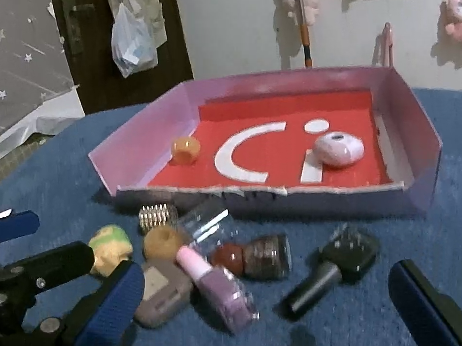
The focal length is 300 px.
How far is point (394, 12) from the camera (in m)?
1.128
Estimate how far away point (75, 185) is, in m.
0.365
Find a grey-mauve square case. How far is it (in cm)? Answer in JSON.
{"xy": [163, 294], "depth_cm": 18.0}
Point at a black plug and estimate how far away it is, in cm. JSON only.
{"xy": [332, 270], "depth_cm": 18.1}
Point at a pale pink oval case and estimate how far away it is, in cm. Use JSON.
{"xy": [338, 149], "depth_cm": 28.4}
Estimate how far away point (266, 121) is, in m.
0.419
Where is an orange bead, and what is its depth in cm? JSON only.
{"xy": [186, 149], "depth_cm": 33.8}
